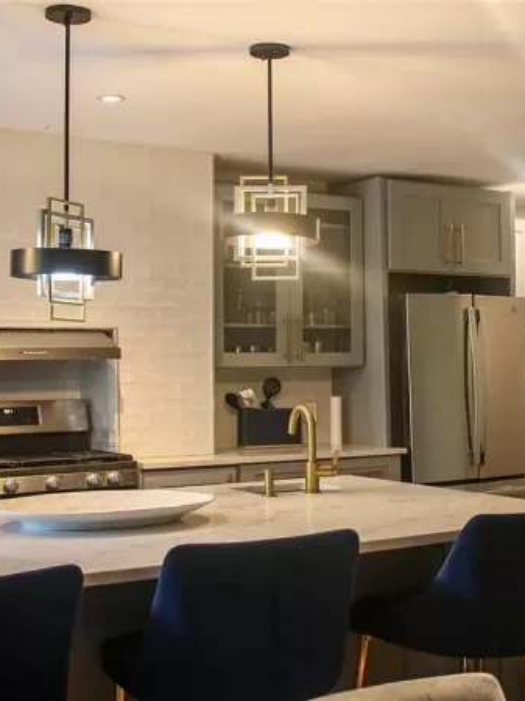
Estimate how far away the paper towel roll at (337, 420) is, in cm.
399.7
